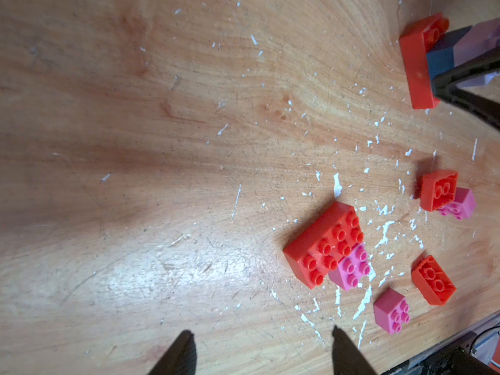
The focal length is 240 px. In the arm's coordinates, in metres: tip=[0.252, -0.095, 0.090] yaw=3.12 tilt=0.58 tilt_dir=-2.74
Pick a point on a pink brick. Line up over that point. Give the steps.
Pink brick: pixel (392, 307)
Spot straight below the gripper: (200, 262)
Gap right in the picture ≈ 0.201 m
Gap up in the picture ≈ -0.095 m
Picture right, in the arm's axes = (cos(yaw), sin(yaw)) = (cos(3.12), sin(3.12)) = (-1.000, 0.022)
Picture up, in the arm's axes = (-sin(yaw), cos(yaw)) = (-0.022, -1.000)
Move = gap right · picture right + gap up · picture up = 0.201 · (-1.000, 0.022) + (-0.095) · (-0.022, -1.000) = (-0.199, 0.099) m
New position = tip + move = (0.252, -0.095) + (-0.199, 0.099) = (0.053, 0.004) m
Distance to move = √((-0.199)² + 0.099²) = 0.222 m
Lined up already (within 0.02 m)? 0.222 ≥ 0.02, so no
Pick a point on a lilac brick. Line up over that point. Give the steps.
Lilac brick: pixel (462, 208)
Spot straight below the gripper: (200, 262)
Gap right in the picture ≈ 0.286 m
Gap up in the picture ≈ 0.002 m
Picture right, in the arm's axes = (cos(yaw), sin(yaw)) = (cos(3.12), sin(3.12)) = (-1.000, 0.022)
Picture up, in the arm's axes = (-sin(yaw), cos(yaw)) = (-0.022, -1.000)
Move = gap right · picture right + gap up · picture up = 0.286 · (-1.000, 0.022) + 0.002 · (-0.022, -1.000) = (-0.286, 0.004) m
New position = tip + move = (0.252, -0.095) + (-0.286, 0.004) = (-0.034, -0.091) m
Distance to move = √((-0.286)² + 0.004²) = 0.286 m
Lined up already (within 0.02 m)? 0.286 ≥ 0.02, so no
